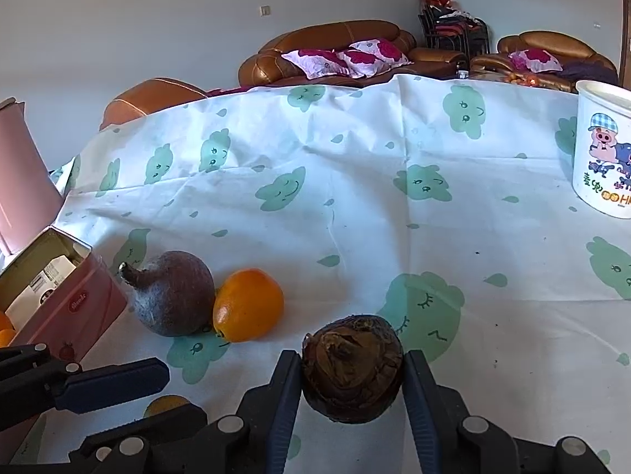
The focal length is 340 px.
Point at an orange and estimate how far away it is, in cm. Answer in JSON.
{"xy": [249, 307], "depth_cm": 15.8}
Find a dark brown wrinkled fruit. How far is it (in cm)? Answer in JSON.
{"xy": [352, 361], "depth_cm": 11.1}
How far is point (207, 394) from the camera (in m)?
0.151
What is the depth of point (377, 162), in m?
0.304
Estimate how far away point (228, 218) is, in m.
0.267
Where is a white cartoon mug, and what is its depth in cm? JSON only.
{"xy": [625, 135], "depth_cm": 17.0}
